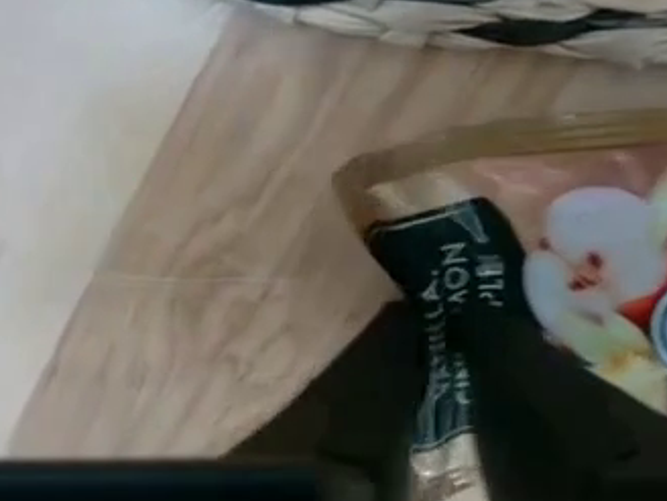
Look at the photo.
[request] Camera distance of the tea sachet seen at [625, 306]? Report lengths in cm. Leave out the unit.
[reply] 8.8
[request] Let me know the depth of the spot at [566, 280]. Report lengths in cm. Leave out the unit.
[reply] 8.8
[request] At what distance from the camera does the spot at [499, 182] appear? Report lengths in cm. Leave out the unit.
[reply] 8.6
